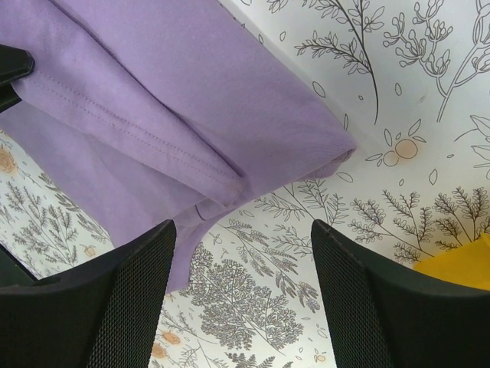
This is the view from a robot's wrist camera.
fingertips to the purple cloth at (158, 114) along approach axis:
7.1cm
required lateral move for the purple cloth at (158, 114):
left
